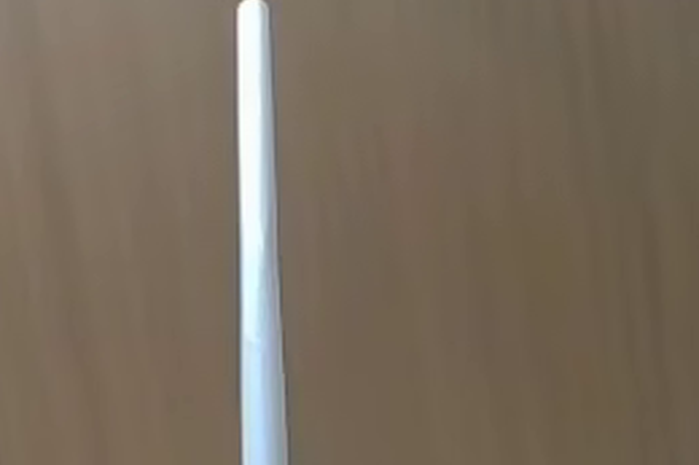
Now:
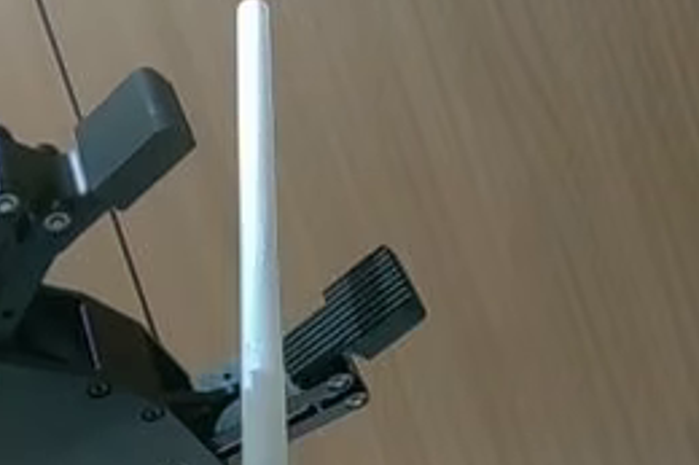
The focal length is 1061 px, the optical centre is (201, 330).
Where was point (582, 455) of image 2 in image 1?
out of view
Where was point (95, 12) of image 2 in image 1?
out of view
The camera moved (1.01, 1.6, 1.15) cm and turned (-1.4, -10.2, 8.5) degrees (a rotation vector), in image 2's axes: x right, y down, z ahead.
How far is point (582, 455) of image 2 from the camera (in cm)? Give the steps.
In image 1: out of view, so can't triangulate
Depth by eye ≈ 40.0 cm
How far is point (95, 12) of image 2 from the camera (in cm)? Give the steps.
In image 1: out of view, so can't triangulate
Depth by eye ≈ 59.5 cm
